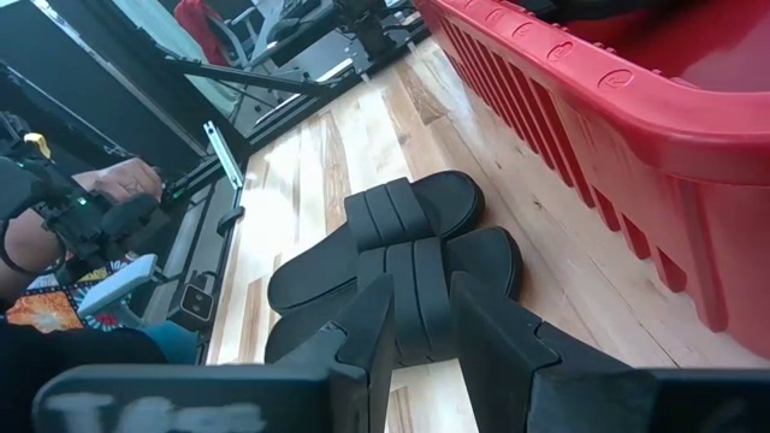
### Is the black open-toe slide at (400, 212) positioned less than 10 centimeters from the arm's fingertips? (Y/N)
N

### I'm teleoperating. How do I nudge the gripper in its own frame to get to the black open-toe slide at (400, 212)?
right by 0.2 centimeters, down by 7.3 centimeters, forward by 26.4 centimeters

